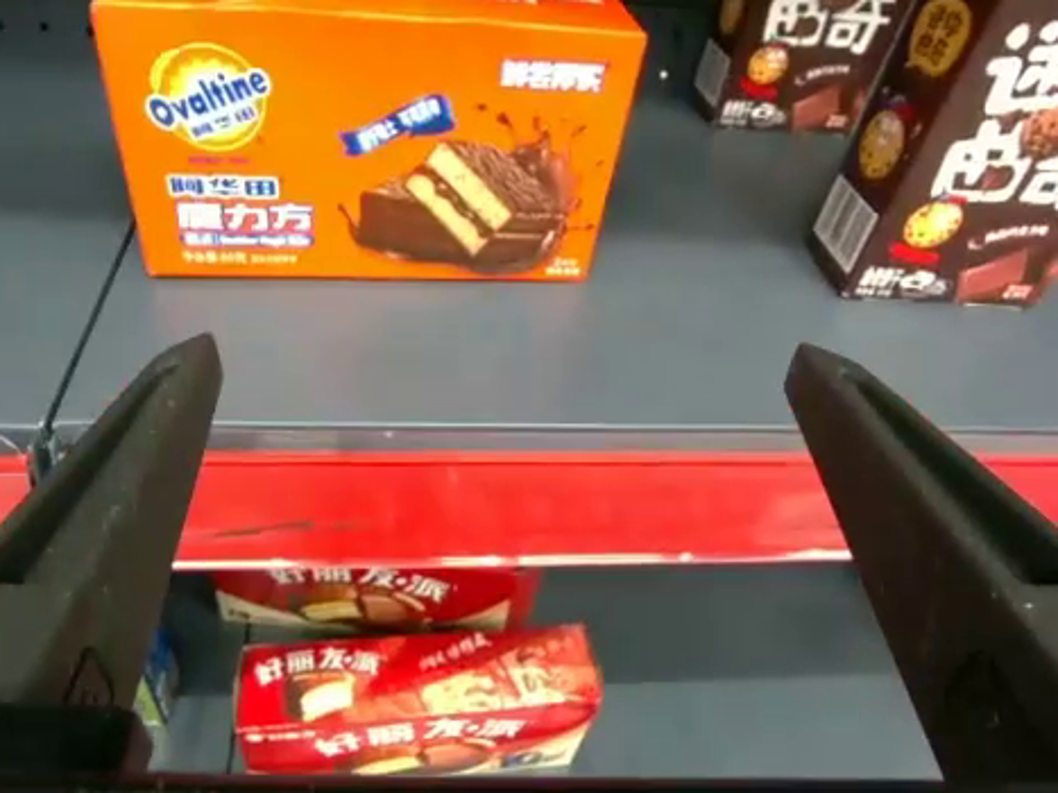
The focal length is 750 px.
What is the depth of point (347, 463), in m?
0.23
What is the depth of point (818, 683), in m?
0.61
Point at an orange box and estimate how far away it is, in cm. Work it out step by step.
Location: (370, 125)
Endpoints: (117, 125), (622, 131)
Apparent size = √((622 - 117)² + (131 - 125)²) = 505 px
Real size ≈ 17.2 cm
Distance from the camera = focal length · real size / apparent size = 750 · 17.2 / 505 = 25.5 cm
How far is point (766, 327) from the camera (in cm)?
29.6
